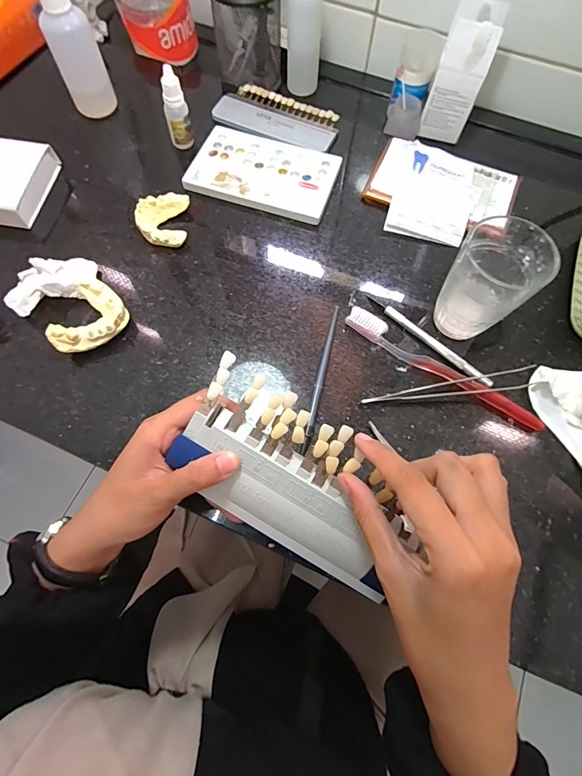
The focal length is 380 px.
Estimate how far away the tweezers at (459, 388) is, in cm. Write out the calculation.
Edges: (360, 400), (537, 367)
Physical size across the view ≈ 15.6 cm
Apparent size = √((537 - 360)² + (400 - 367)²) = 180 px
Depth = focal length · physical size / apparent size = 380 · 15.6 / 180 = 32.9 cm
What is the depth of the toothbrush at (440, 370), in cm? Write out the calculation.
Edges: (348, 314), (538, 431)
Physical size across the view ≈ 19.9 cm
Apparent size = √((538 - 348)² + (431 - 314)²) = 223 px
Depth = focal length · physical size / apparent size = 380 · 19.9 / 223 = 33.9 cm
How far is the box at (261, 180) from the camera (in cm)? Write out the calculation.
Edges: (196, 154), (331, 193)
Physical size across the view ≈ 15.7 cm
Apparent size = √((331 - 196)² + (193 - 154)²) = 141 px
Depth = focal length · physical size / apparent size = 380 · 15.7 / 141 = 42.3 cm
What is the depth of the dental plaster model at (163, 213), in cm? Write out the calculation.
Edges: (135, 207), (189, 207)
Physical size across the view ≈ 5.5 cm
Apparent size = 189 - 135 = 54 px
Depth = focal length · physical size / apparent size = 380 · 5.5 / 54 = 38.7 cm
